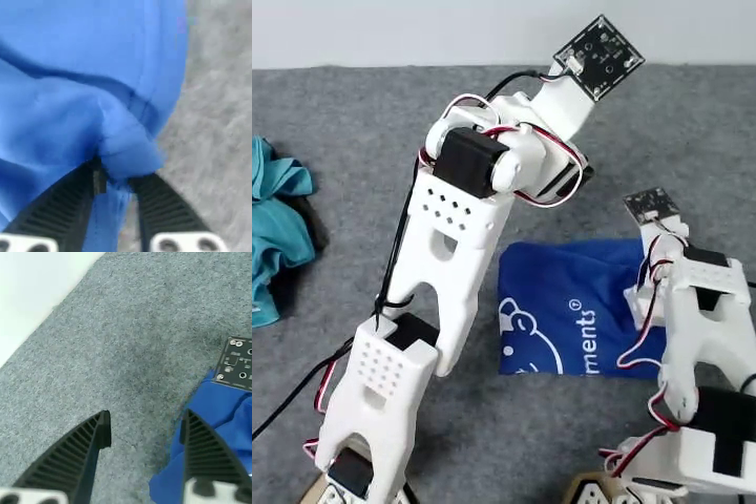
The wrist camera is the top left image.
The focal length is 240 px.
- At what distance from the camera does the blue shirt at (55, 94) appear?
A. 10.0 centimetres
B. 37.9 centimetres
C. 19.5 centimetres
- A
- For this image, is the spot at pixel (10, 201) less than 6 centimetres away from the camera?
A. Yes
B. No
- B
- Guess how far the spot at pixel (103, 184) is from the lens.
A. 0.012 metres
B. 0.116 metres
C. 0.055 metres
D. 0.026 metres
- B
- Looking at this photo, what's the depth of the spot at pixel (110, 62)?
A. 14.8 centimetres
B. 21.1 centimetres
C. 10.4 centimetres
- C
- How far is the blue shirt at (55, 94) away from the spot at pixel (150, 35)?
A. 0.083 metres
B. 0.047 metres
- B
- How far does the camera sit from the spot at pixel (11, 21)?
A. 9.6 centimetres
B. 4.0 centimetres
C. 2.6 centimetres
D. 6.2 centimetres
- A
